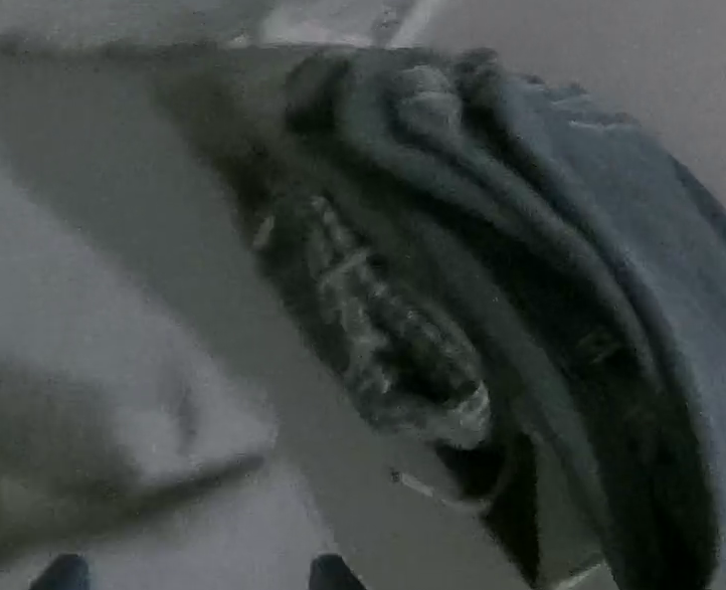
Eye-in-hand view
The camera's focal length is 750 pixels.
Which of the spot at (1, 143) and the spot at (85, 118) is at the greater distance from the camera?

The spot at (85, 118), I'd say.

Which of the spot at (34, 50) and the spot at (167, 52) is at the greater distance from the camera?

The spot at (167, 52), I'd say.

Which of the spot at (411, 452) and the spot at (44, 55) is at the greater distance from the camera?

The spot at (44, 55), I'd say.

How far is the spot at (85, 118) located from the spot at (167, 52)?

About 103 mm, straight-line.

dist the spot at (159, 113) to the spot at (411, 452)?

Roughly 240 mm in a straight line.

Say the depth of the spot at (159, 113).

410 mm from the camera.

